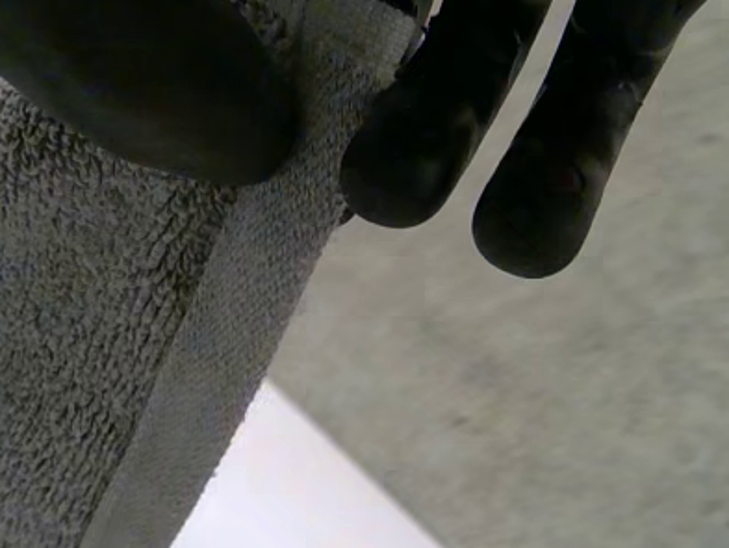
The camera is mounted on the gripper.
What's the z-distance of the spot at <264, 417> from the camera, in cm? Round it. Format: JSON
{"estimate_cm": 69}
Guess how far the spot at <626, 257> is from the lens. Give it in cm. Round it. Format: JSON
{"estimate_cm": 68}
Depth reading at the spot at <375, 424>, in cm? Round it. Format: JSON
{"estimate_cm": 74}
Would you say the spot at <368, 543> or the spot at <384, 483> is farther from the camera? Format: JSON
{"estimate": "spot at <384, 483>"}
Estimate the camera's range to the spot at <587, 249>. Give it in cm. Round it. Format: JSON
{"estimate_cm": 68}
